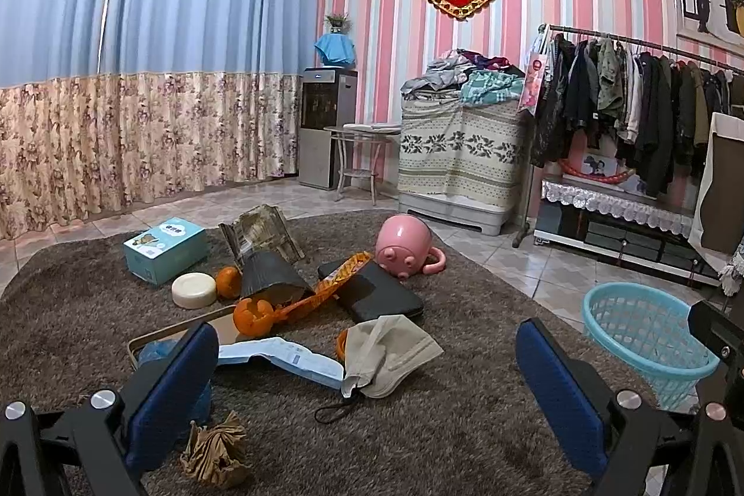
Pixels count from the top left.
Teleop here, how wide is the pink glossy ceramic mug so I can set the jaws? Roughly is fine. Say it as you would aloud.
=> Nine centimetres
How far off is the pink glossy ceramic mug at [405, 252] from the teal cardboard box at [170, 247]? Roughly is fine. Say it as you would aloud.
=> Thirty-three centimetres
